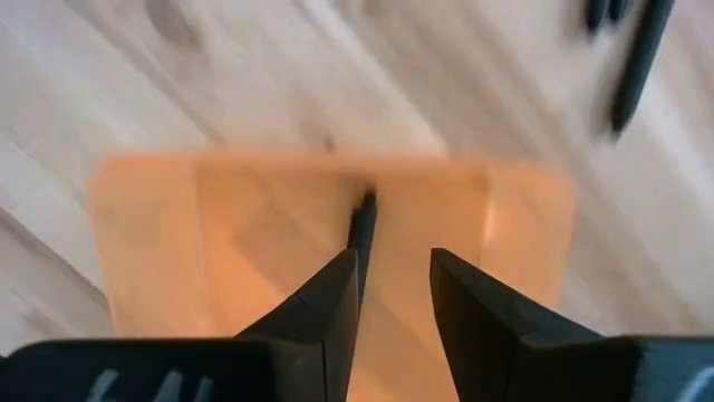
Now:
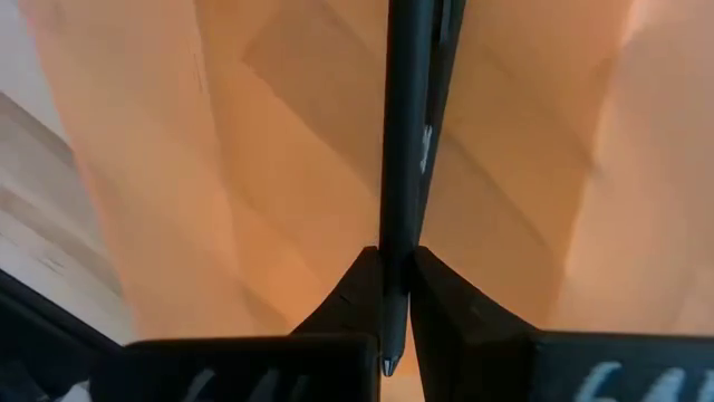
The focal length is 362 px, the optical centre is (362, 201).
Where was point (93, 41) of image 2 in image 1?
[125, 229]
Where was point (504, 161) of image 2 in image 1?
[409, 317]
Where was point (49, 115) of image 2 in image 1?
[86, 272]
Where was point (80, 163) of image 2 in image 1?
[103, 304]
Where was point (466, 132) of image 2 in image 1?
[381, 298]
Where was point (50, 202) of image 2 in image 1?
[74, 330]
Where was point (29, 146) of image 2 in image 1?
[66, 292]
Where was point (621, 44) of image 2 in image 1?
[480, 249]
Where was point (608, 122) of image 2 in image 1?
hidden
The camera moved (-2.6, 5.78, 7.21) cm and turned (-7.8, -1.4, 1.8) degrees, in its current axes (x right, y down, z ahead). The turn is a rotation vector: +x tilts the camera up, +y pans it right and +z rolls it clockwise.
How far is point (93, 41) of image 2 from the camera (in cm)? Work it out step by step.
Same point in image 1: (125, 229)
Lens distortion: small
Corrected for the turn = (125, 229) rotated by (7.8, 1.4, -1.8) degrees = (138, 187)
Disparity in y = 187 − 41 = 146 px
Pixels from centre = 187 − 201 = -14 px
Depth = (focal length × move down − pixels from centre × move ahead) ÷ disparity = (362 × 5.78 − (-14) × 7.21) ÷ 146 = (2092.36 − (-100.94)) ÷ 146 = 2193.3 ÷ 146 = 15.0 cm
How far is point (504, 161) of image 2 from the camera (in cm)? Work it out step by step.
Same point in image 1: (409, 317)
Lens distortion: small
Corrected for the turn = (409, 317) rotated by (7.8, 1.4, -1.8) degrees = (419, 263)
Disparity in y = 263 − 161 = 102 px
Pixels from centre = 263 − 201 = 62 px
Depth = (focal length × move down − pixels from centre × move ahead) ÷ disparity = (362 × 5.78 − 62 × 7.21) ÷ 102 = (2092.36 − 447.02) ÷ 102 = 1645.34 ÷ 102 = 16.1 cm
